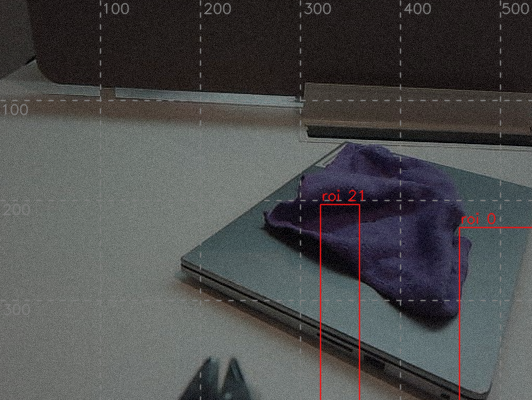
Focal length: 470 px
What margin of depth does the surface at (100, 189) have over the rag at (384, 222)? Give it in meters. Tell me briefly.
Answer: I'd say 0.115 m.
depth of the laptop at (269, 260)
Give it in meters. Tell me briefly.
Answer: Somewhere near 0.376 m.
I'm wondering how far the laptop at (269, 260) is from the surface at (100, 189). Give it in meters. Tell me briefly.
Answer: 0.230 m
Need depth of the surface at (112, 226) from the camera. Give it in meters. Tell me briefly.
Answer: Looks like 0.446 m.
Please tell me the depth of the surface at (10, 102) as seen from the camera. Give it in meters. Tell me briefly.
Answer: Approximately 0.752 m.
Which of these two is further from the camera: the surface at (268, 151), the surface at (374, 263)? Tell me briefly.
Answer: The surface at (268, 151) is further away.
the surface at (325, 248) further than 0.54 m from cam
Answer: No
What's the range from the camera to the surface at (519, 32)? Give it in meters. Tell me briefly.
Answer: I'd estimate 0.747 m.
